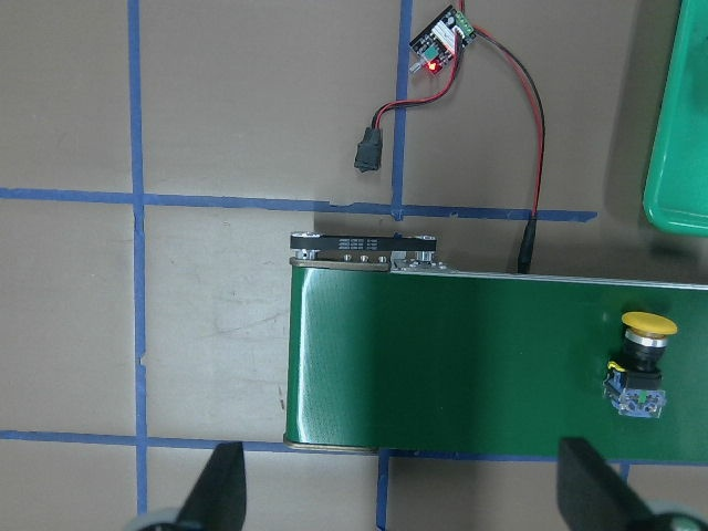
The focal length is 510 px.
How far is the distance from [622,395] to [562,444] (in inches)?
12.00

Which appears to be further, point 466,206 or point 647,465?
point 647,465

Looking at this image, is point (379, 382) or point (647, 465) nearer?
point (379, 382)

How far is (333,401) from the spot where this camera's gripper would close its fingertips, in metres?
0.266

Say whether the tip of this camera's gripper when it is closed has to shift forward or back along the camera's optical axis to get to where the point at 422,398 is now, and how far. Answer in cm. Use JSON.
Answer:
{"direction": "forward", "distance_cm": 25.9}

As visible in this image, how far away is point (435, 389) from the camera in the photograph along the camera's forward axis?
16.48 inches

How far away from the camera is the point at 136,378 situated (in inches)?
19.53

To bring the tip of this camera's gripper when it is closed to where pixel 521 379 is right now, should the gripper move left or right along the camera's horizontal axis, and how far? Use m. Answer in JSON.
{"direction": "right", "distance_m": 0.122}

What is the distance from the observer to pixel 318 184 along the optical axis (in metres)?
0.468

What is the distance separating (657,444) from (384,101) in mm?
375

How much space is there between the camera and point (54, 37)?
17.77 inches

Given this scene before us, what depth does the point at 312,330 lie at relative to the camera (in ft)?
1.355

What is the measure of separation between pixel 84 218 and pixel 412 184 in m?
0.304

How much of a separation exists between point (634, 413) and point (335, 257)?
27.2cm

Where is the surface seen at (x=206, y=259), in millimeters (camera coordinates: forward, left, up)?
(479, 141, 8)

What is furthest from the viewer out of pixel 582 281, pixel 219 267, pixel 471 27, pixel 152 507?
pixel 152 507

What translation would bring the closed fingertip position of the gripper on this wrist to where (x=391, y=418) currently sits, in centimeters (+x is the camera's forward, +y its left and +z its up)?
(26.1, -1.6, -6.7)

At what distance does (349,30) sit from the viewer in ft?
1.475

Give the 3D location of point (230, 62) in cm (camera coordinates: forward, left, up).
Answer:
(45.4, 11.2, 18.1)

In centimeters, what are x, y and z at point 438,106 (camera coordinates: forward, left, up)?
(45.9, -7.3, 14.4)

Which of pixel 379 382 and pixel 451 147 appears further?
pixel 451 147

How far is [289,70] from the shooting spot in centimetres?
45.4

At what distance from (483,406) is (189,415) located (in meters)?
0.281

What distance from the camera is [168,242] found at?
0.477 m

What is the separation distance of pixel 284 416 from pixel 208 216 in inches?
8.09

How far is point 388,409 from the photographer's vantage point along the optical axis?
42.0 centimetres

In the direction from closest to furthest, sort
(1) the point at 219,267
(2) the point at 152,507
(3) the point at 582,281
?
(3) the point at 582,281 < (1) the point at 219,267 < (2) the point at 152,507
